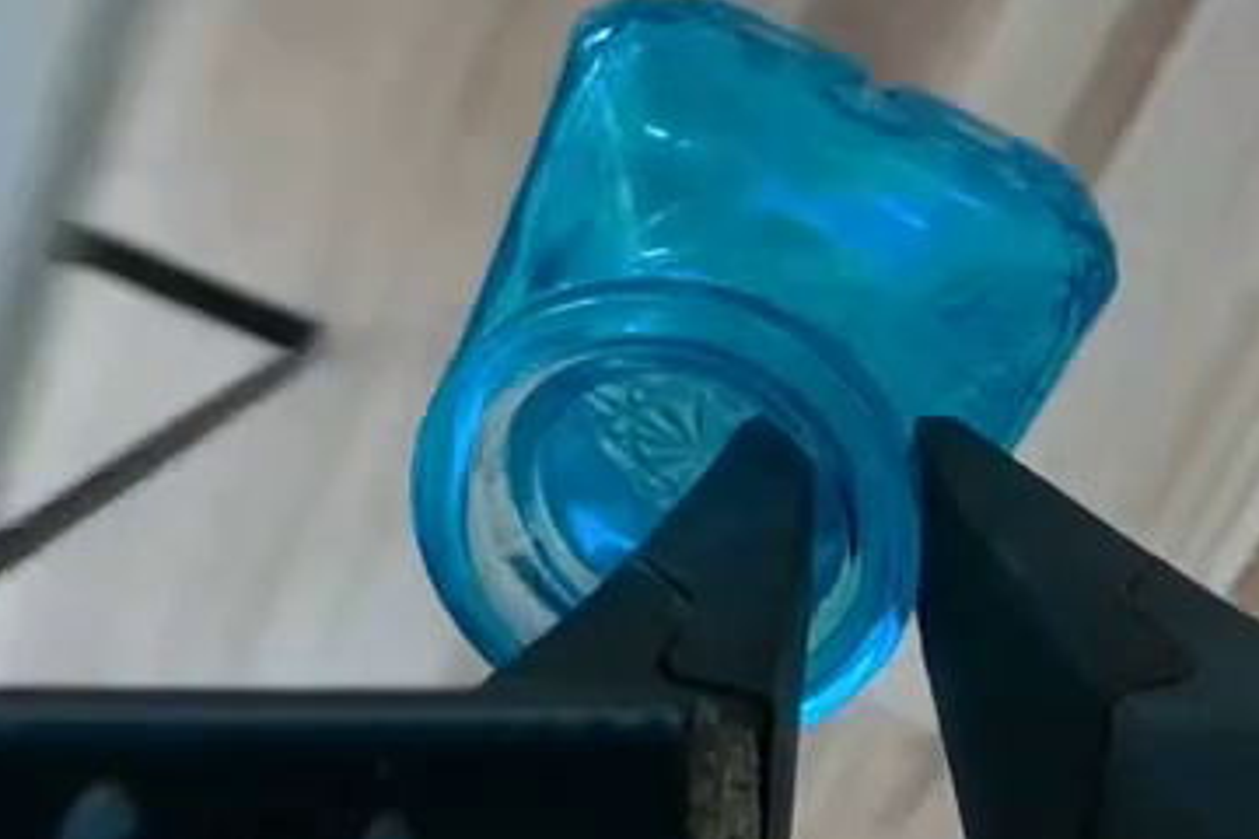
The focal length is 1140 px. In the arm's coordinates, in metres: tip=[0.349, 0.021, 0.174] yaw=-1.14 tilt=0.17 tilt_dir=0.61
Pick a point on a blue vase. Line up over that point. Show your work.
Blue vase: pixel (799, 256)
Where the gripper would land: (874, 469)
Error right in the picture ≈ -0.008 m
Error up in the picture ≈ 0.019 m
Picture right, in the arm's axes = (cos(yaw), sin(yaw)) = (cos(-1.14), sin(-1.14)) = (0.418, -0.909)
Picture up, in the arm's axes = (-sin(yaw), cos(yaw)) = (0.909, 0.418)
Move = error right · picture right + error up · picture up = -0.008 · (0.418, -0.909) + 0.019 · (0.909, 0.418) = (0.014, 0.015) m
Target = tip + move = (0.349, 0.021) + (0.014, 0.015) = (0.363, 0.036) m
Length of the move = √(0.014² + 0.015²) = 0.021 m
Already lined up (within 0.02 m)? 0.021 ≥ 0.02, so no
